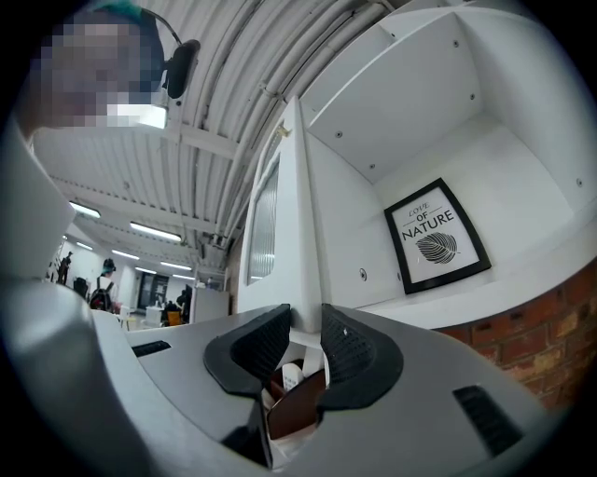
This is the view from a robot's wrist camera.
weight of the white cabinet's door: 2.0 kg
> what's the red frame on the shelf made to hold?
the frame is actually black, and it holds a print with lettering and a leaf design.
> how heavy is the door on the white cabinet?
it weighs 2.0 kg.
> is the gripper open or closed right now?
it looks partly open, with a gap between the two black fingers.
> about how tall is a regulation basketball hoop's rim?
10 feet, or about 3.05 m
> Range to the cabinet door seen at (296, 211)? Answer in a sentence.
The z-distance from the camera to the cabinet door seen at (296, 211) is 13.9 cm.
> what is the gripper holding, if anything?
nothing that i can clearly see
